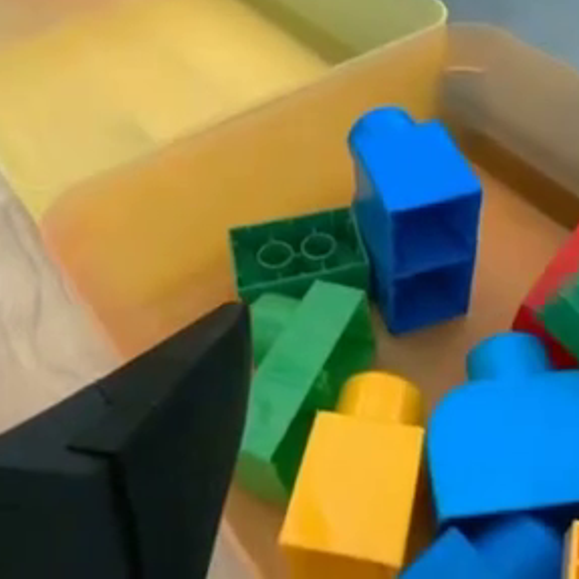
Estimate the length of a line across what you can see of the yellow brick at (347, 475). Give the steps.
Real span ≈ 3.2 cm
Opposite edges: (299, 475), (420, 475)
Apparent span = 420 - 299 = 121 px
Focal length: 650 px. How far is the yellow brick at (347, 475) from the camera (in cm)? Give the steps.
Depth = focal length · real span / apparent span = 650 · 3.2 / 121 = 17.2 cm
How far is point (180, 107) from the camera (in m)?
0.344
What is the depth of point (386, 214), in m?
0.205
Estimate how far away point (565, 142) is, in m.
0.261
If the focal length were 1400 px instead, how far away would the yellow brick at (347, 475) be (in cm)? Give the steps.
Depth = focal length · real span / apparent span = 1400 · 3.2 / 121 = 37.0 cm
